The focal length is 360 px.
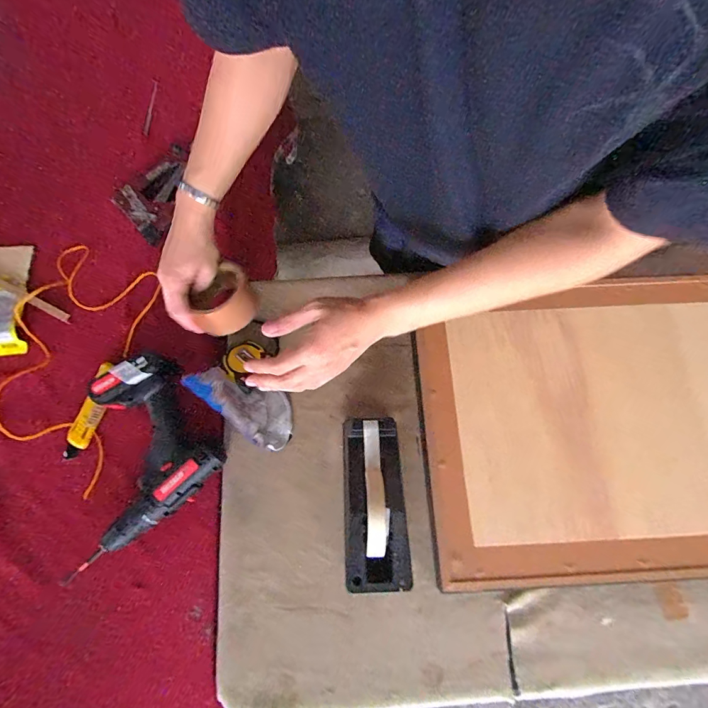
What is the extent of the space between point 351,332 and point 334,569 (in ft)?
1.075

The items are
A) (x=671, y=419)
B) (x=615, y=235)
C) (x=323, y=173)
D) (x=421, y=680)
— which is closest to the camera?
(x=615, y=235)

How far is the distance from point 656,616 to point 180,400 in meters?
0.704

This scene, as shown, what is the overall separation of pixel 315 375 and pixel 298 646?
353 millimetres

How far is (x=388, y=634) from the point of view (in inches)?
18.24

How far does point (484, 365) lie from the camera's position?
1.765 ft

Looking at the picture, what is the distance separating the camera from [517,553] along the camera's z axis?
1.563ft

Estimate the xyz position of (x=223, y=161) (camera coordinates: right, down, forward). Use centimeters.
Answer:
(-15.7, -23.2, 43.1)

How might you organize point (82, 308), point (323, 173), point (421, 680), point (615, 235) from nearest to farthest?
point (615, 235)
point (421, 680)
point (82, 308)
point (323, 173)

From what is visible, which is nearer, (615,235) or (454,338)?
(615,235)

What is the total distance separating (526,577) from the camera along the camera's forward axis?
0.475 m

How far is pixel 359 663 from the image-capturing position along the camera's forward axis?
1.472 feet

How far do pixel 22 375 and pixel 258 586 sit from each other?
47.0 centimetres

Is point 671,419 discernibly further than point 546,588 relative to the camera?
Yes

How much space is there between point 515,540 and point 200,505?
0.436 meters

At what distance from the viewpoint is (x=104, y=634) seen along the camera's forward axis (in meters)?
0.472

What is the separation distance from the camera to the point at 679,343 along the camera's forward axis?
57.1cm

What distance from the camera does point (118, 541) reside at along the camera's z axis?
1.532 feet

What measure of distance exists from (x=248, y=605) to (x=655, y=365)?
2.256 ft

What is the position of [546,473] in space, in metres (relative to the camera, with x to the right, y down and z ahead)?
(0.270, 0.168, 0.503)

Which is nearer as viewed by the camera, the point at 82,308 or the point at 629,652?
the point at 629,652

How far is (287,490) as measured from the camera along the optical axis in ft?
1.663

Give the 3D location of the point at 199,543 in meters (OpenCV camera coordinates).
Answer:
(-0.215, 0.263, 0.496)
